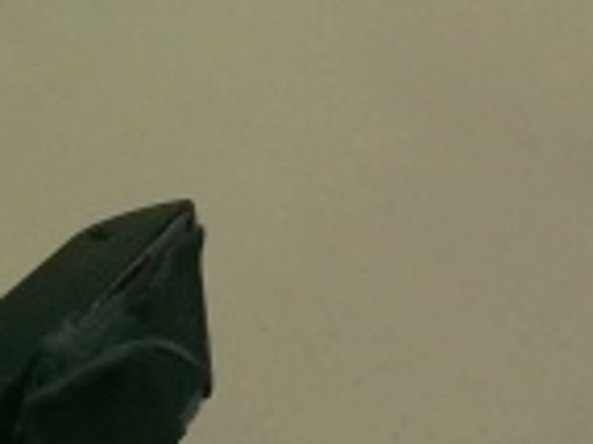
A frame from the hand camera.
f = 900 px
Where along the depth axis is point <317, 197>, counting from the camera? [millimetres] 216 millimetres
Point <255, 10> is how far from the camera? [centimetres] 25.2 centimetres
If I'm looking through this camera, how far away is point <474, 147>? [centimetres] 21.4 centimetres
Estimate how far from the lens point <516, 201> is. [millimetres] 203 millimetres
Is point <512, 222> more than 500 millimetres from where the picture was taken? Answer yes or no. No
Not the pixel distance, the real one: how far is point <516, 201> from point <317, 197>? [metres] 0.047 metres
